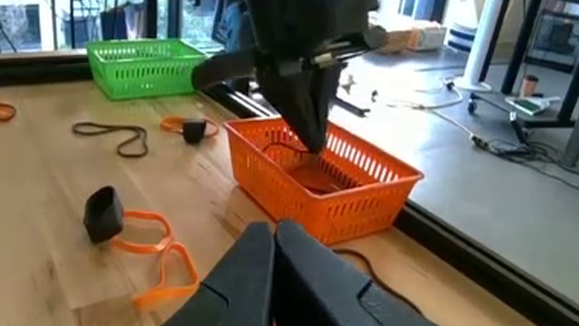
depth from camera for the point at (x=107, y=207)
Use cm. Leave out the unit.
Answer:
35.9
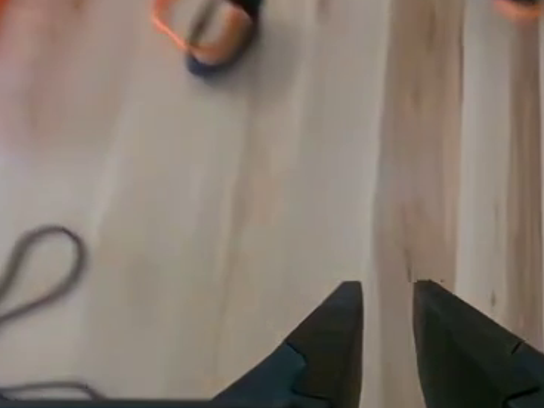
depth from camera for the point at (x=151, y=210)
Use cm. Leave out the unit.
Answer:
25.5
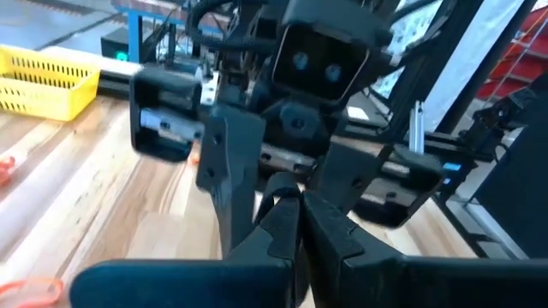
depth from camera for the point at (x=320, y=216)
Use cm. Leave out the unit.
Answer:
8.1
